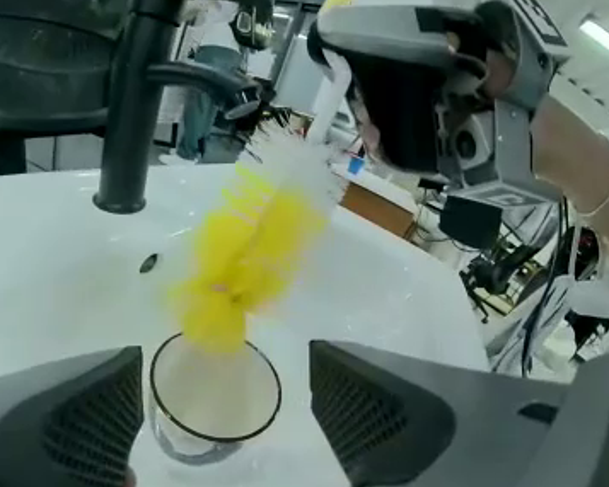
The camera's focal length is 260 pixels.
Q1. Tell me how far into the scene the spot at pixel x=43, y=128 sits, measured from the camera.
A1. 0.351 metres from the camera.

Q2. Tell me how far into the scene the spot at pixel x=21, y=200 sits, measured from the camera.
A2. 0.116 metres from the camera.

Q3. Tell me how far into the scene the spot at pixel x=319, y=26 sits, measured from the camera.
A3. 0.124 metres from the camera.

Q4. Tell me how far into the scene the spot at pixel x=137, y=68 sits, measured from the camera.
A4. 0.128 metres from the camera.

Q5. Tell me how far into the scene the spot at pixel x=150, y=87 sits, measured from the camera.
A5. 0.139 metres from the camera.

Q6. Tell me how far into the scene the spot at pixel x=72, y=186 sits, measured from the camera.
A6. 0.160 metres from the camera.

